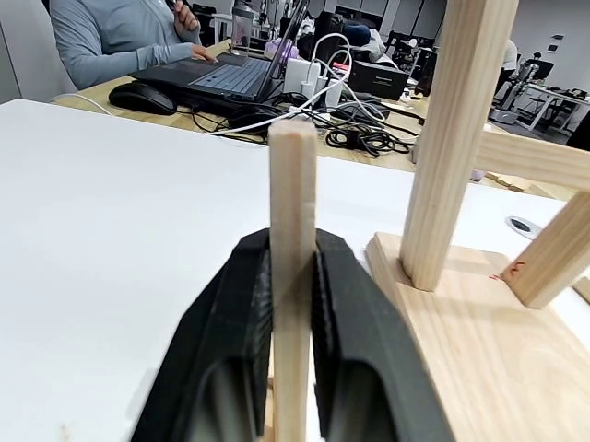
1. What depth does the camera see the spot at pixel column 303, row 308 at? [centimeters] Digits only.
8.3
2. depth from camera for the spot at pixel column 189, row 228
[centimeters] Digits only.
27.4
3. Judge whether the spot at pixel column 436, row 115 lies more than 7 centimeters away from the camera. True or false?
true
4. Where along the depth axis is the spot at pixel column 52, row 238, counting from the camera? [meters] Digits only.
0.232
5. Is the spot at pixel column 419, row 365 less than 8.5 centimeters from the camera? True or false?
true
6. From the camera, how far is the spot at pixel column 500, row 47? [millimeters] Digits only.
135
